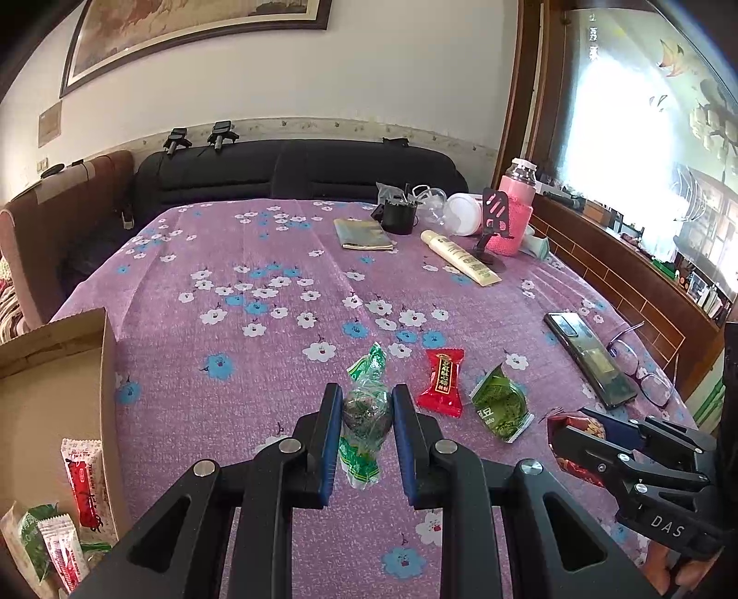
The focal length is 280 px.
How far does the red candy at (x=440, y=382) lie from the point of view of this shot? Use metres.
0.20m
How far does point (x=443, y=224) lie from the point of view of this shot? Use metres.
0.51m
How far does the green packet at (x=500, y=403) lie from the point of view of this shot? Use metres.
0.19m
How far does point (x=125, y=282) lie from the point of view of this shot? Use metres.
0.27m
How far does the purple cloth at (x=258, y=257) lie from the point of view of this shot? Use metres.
0.36m
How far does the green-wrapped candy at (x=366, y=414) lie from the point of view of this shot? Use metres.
0.11m
